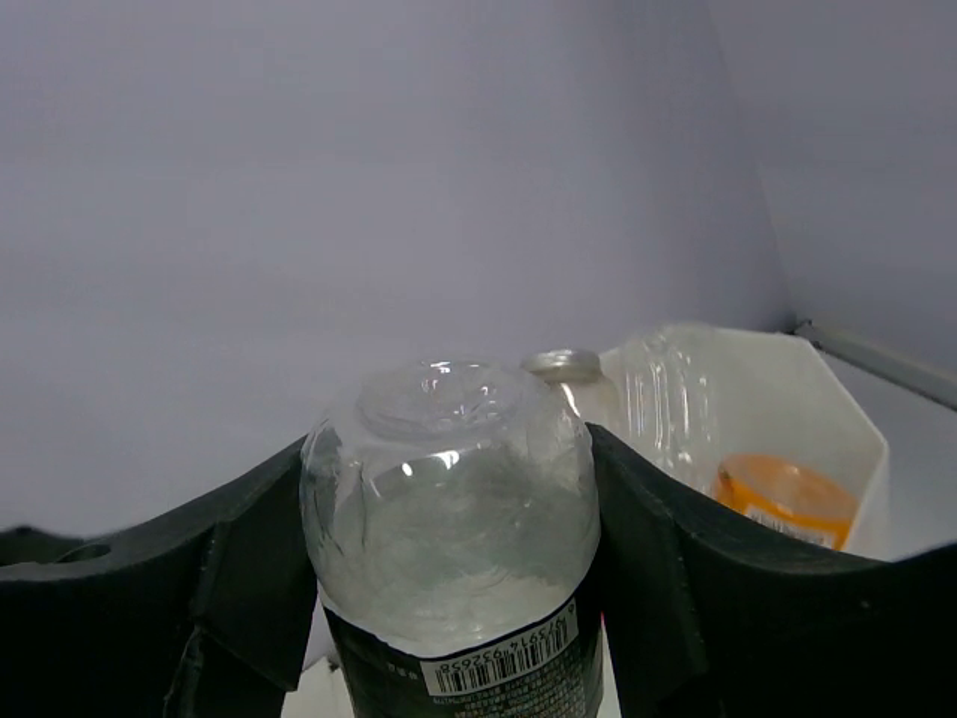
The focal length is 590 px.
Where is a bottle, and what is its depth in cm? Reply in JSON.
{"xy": [450, 494], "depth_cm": 11.4}
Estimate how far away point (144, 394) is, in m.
0.51
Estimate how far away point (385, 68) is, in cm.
47.2
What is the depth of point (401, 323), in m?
0.57
